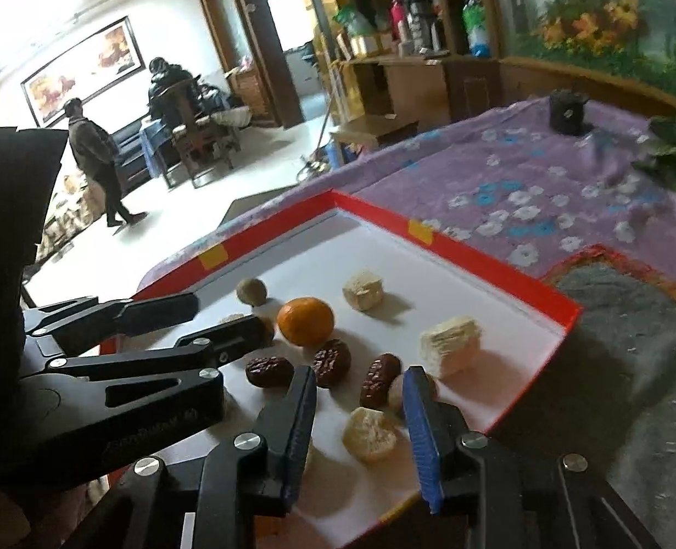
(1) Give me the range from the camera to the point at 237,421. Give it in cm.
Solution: Depth: 17.6 cm.
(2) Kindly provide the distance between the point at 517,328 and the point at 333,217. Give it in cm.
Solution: That's roughly 21.1 cm.
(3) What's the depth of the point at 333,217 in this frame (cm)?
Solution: Somewhere near 33.7 cm.
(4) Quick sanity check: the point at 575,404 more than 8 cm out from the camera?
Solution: yes
